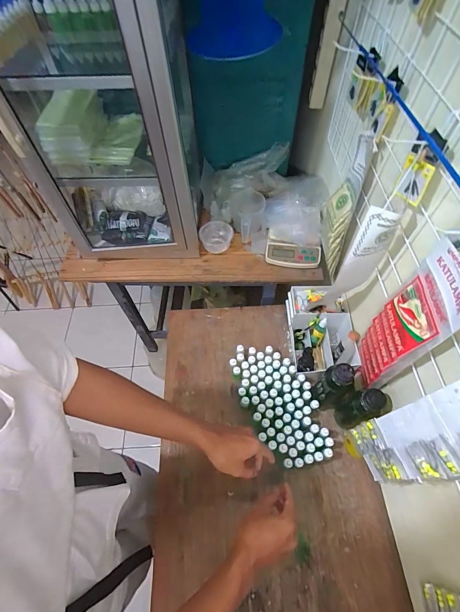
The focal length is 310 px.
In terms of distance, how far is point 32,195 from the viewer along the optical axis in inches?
57.20

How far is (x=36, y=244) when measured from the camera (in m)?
1.677

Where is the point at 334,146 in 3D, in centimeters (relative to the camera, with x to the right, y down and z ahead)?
(26.9, -41.1, 78.5)

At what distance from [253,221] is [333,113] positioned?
33.3cm

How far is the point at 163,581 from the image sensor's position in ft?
2.011

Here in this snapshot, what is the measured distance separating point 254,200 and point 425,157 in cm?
57.8

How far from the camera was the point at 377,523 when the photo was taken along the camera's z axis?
0.632m

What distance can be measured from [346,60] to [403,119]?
26.7 cm

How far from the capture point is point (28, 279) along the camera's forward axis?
68.32 inches

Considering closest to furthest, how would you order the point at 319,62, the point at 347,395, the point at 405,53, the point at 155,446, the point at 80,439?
the point at 405,53 < the point at 80,439 < the point at 347,395 < the point at 319,62 < the point at 155,446

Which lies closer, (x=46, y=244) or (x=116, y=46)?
(x=116, y=46)

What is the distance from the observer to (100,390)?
46.1cm

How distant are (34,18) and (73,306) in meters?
1.334

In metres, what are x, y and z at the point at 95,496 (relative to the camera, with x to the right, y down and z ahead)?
(-0.218, 0.308, 0.494)

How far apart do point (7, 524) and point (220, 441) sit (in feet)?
0.992

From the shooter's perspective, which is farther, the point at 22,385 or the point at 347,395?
the point at 347,395

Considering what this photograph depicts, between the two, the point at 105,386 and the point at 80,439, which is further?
the point at 80,439

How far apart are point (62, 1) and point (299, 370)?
3.411 ft

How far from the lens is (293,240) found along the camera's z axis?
33.59 inches

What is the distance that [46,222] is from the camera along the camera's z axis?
1.569m

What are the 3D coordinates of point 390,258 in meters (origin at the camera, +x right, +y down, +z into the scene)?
(0.297, -0.088, 0.568)

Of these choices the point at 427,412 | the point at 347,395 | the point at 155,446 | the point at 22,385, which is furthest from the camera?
the point at 155,446

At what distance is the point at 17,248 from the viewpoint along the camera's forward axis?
5.587 ft
